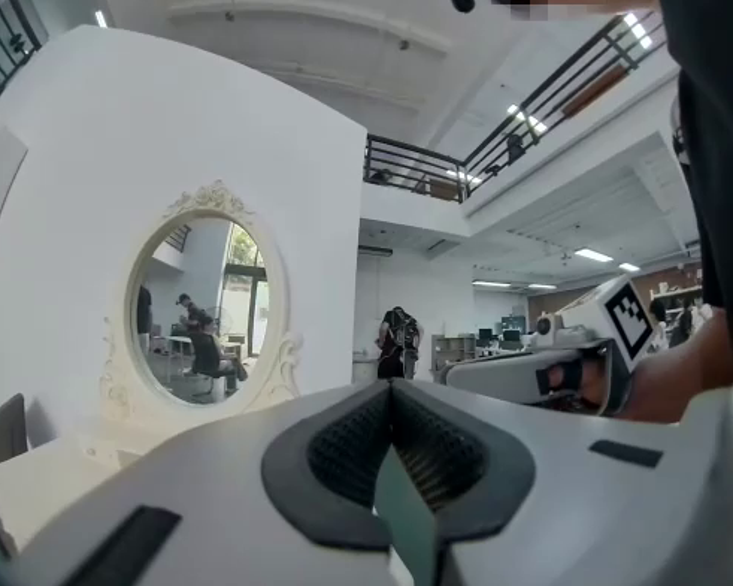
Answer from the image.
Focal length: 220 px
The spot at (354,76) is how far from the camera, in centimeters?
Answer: 316.0
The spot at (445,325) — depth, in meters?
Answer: 4.003
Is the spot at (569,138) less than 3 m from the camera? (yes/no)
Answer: Yes.
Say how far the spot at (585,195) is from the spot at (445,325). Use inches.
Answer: 119.0
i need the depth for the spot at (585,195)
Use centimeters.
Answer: 172.6
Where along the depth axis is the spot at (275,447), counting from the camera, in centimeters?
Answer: 6.4
